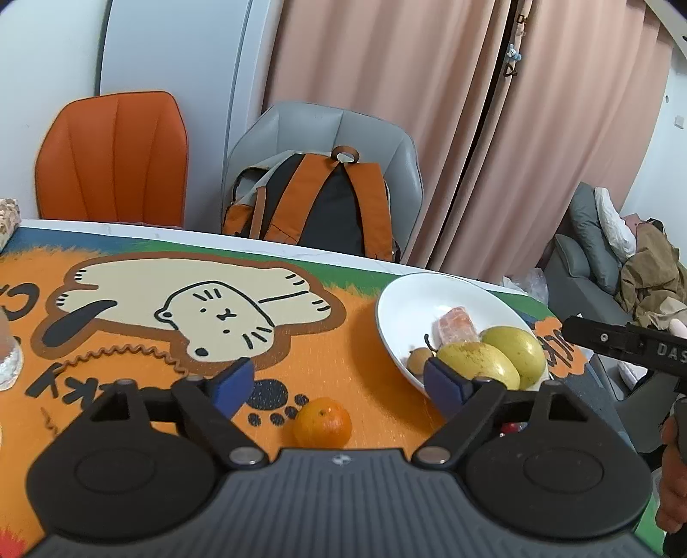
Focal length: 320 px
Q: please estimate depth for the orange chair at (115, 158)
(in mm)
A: 694 mm
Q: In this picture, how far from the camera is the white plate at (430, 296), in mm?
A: 369 mm
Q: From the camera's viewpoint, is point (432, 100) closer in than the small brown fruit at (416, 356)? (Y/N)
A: N
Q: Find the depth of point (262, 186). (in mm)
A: 642 mm
